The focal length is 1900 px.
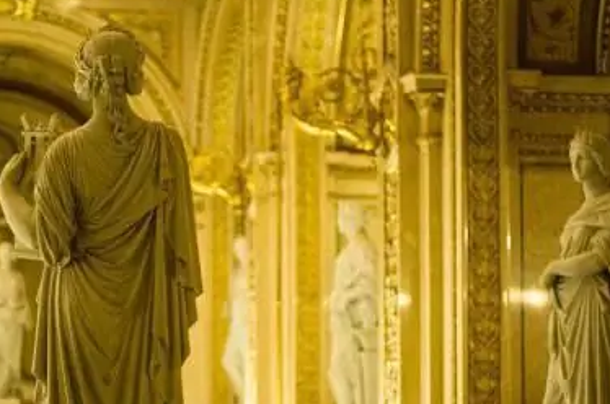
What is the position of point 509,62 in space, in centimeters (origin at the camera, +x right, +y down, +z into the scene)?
(96, -65, 899)

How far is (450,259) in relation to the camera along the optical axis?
9.08m

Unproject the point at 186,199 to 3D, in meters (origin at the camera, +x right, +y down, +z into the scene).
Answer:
(-0.42, -0.01, 6.77)

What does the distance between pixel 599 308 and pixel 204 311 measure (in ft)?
29.0

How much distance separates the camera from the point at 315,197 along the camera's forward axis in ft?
41.6

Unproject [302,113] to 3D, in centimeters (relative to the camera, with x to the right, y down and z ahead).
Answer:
(-1, -52, 1124)

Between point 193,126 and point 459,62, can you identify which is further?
point 193,126

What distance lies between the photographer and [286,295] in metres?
12.8

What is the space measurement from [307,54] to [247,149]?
5.12 feet

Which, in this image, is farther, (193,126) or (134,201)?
(193,126)

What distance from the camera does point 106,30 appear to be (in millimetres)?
6907

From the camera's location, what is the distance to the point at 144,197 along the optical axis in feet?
22.0

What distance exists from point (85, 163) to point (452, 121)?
2776 millimetres

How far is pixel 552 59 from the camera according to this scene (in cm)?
915

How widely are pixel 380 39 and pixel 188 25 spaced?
7.03 metres

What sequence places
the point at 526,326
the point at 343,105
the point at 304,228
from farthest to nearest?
the point at 304,228, the point at 343,105, the point at 526,326

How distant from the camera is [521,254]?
352 inches

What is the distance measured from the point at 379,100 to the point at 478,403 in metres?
1.71

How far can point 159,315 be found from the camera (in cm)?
673

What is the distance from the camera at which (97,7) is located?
1658 centimetres

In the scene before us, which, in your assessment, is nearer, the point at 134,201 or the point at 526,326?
the point at 134,201

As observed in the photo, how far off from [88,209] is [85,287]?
28 centimetres

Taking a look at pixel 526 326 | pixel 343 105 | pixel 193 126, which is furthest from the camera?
pixel 193 126
